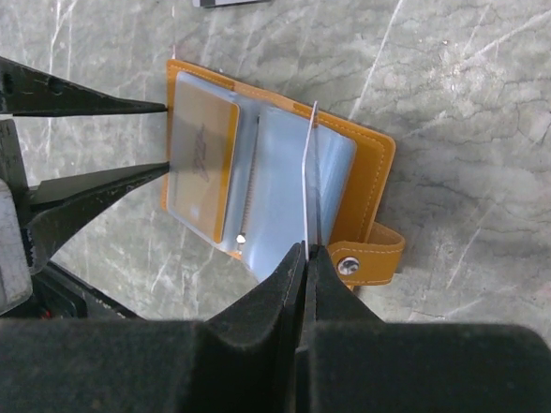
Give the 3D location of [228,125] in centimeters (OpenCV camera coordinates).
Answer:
(-2.5, -4.4, 22.1)

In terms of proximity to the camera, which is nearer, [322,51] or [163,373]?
[163,373]

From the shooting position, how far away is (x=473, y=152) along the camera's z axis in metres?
0.155

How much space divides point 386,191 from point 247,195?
77mm

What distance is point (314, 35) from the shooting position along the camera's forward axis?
0.193 metres

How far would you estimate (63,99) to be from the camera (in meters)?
0.201

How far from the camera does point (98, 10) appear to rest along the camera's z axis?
1.006 ft

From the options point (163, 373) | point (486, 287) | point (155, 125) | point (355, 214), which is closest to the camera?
point (163, 373)

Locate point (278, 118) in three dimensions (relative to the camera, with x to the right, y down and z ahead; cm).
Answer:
(0.2, -4.2, 19.7)

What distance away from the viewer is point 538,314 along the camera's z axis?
0.151 metres

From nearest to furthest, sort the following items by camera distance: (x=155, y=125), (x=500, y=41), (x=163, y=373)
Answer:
(x=163, y=373), (x=500, y=41), (x=155, y=125)

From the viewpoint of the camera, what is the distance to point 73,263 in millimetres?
429

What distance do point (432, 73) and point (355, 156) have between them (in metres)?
0.046

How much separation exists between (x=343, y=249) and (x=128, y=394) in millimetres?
136

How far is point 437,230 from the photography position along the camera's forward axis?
172mm

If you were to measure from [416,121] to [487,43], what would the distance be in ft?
0.132

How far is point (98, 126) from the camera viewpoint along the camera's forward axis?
341 mm

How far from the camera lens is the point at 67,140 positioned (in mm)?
382

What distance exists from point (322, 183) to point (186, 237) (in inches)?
5.92

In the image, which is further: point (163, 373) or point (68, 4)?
point (68, 4)

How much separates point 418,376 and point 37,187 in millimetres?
260

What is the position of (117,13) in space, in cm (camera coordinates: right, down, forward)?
(-10.8, -13.4, 29.3)

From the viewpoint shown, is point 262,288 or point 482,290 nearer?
point 262,288
